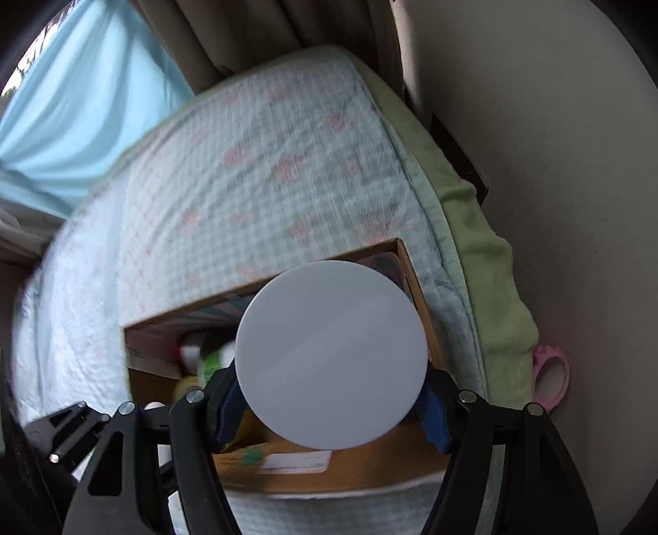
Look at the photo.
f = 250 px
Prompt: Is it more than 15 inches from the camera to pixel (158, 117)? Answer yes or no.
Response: yes

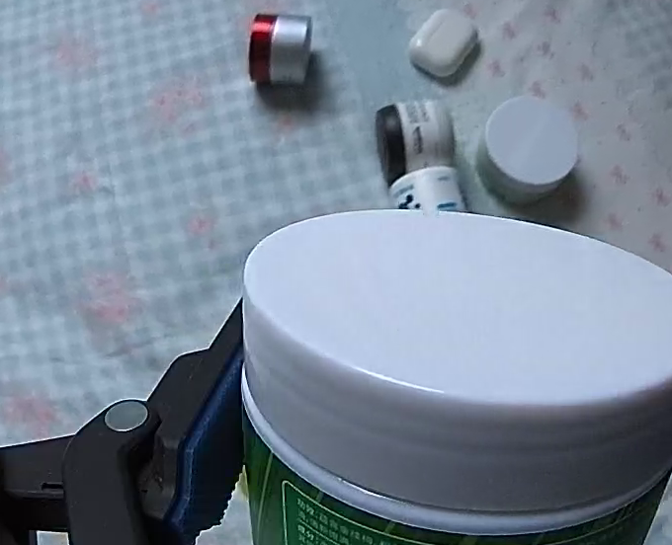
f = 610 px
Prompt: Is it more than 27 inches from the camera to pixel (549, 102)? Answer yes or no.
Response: no

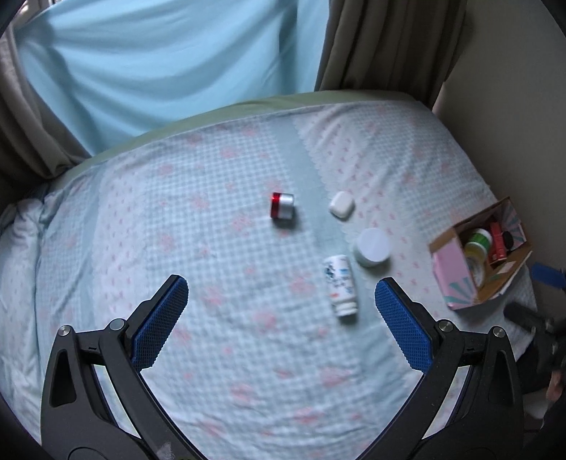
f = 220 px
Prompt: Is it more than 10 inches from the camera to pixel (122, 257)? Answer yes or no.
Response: yes

